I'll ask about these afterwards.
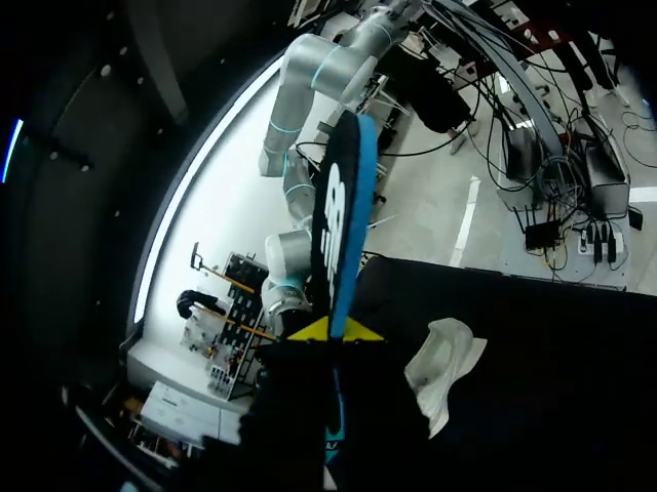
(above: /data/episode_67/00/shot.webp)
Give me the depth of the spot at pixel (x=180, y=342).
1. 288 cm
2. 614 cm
1. 288 cm
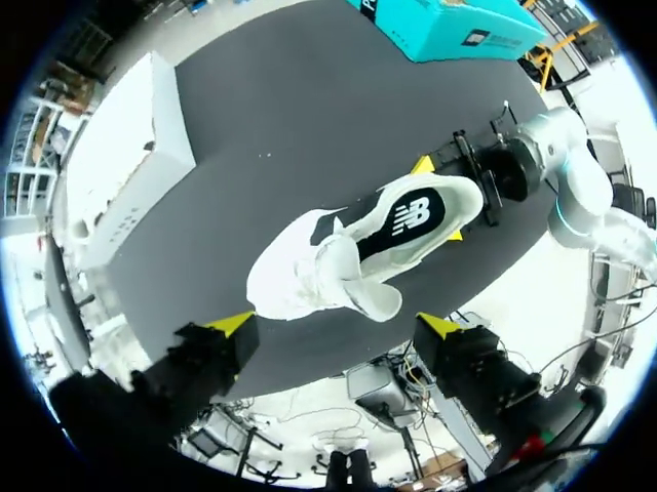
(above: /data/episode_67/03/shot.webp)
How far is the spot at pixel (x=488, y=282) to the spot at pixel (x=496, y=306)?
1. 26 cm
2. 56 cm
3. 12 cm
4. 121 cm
4. 121 cm
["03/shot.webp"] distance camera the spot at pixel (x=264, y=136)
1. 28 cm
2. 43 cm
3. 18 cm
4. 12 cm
1. 28 cm
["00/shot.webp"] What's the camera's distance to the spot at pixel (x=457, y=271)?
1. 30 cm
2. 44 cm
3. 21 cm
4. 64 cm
2. 44 cm
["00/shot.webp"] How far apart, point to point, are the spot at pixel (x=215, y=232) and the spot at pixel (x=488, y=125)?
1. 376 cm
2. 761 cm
1. 376 cm
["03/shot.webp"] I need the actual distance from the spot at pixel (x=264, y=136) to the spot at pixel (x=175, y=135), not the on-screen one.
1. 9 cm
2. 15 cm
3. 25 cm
2. 15 cm
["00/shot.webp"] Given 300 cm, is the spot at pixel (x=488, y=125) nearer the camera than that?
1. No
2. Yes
2. Yes
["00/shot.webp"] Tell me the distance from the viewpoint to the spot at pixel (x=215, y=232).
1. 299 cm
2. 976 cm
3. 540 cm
1. 299 cm
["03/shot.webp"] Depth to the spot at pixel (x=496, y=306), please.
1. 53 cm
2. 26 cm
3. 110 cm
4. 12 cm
3. 110 cm
